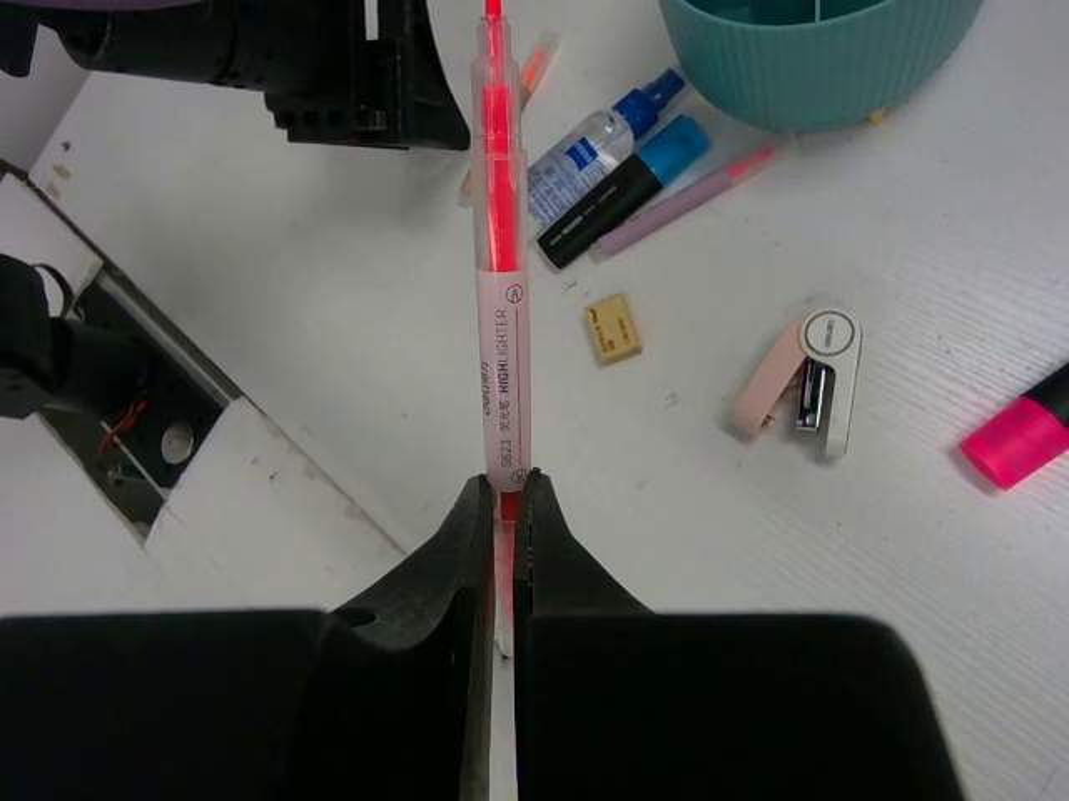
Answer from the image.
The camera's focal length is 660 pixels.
the tan block at pixel [613, 327] overall length: 1.4 inches.
closest between the pinkish clip at pixel [804, 376] and the dark marker at pixel [622, 187]: The pinkish clip.
the thin salmon-pink pencil-like highlighter at pixel [500, 334] compared to the tan block at pixel [613, 327], nearer: The thin salmon-pink pencil-like highlighter.
range to the pink pencil at pixel [685, 201]: 13.8 inches.
the tan block at pixel [613, 327] measured width: 0.9 inches.
